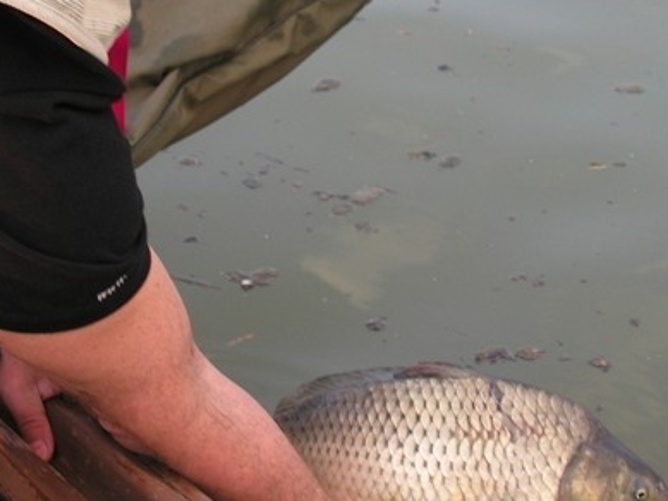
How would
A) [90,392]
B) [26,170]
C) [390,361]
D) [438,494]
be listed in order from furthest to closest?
1. [390,361]
2. [438,494]
3. [90,392]
4. [26,170]

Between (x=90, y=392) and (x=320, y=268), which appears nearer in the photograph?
(x=90, y=392)

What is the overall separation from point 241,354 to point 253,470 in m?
1.15

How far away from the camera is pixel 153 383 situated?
1789 millimetres

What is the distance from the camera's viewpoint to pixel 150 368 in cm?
177

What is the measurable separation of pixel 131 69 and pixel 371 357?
0.92 metres

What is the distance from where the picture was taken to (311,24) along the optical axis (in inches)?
108

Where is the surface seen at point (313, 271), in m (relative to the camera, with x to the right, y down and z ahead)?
(-0.05, 0.05, 3.35)

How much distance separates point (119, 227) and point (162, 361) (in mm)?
268

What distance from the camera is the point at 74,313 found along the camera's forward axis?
1593mm

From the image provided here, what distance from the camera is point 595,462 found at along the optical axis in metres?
2.46

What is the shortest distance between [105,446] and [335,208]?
166cm

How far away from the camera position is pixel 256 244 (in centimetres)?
342

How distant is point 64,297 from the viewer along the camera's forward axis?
157 cm

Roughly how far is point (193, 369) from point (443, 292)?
1448 millimetres

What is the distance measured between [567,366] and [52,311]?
5.49 feet

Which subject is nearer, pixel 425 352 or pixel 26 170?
pixel 26 170

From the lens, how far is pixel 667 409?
293 centimetres

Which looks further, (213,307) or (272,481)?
(213,307)

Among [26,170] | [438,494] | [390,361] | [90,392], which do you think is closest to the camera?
[26,170]

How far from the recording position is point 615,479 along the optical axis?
246cm

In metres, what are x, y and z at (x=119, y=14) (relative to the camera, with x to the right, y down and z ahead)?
(-0.26, -0.29, 1.71)

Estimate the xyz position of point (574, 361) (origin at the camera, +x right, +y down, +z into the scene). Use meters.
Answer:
(0.51, 0.24, 3.04)
